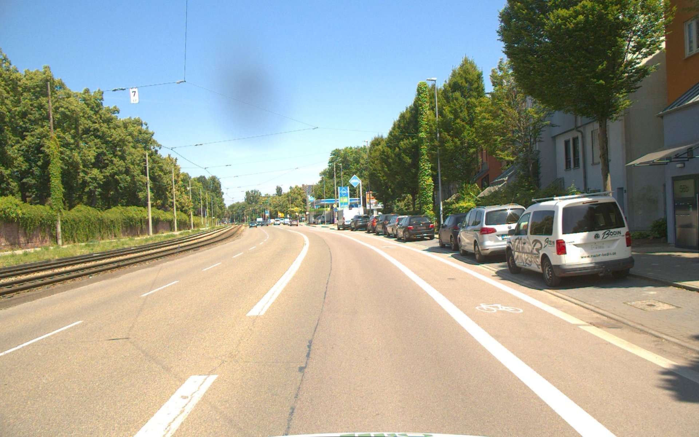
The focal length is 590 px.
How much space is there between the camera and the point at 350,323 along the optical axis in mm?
8558

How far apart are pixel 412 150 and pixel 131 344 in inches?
1699

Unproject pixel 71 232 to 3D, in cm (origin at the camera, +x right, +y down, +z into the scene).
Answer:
(-2411, 145, 5005)

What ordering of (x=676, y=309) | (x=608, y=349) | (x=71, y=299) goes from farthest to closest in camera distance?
(x=71, y=299), (x=676, y=309), (x=608, y=349)

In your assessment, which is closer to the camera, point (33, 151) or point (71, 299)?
point (71, 299)

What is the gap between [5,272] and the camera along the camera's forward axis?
24.2 metres

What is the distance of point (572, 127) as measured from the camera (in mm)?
29596

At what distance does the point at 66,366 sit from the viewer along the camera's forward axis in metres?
6.81

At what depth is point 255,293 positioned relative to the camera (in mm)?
12245

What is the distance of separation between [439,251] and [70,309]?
15.9 metres

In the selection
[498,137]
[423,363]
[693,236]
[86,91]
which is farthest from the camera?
[86,91]

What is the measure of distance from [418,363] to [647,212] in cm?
2103

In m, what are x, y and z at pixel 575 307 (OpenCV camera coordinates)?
(3.89, 1.56, 10.38)

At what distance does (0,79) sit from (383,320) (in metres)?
44.5

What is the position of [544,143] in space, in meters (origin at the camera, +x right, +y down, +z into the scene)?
(10.54, -3.78, 32.70)

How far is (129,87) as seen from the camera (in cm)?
1974

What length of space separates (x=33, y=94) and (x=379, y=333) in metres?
56.3

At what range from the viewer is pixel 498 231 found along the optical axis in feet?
60.0

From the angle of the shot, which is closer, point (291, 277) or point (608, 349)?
point (608, 349)

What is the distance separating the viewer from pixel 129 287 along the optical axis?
52.5 ft

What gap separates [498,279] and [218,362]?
31.3ft

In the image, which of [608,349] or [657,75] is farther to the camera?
[657,75]

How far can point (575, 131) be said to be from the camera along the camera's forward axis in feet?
97.8
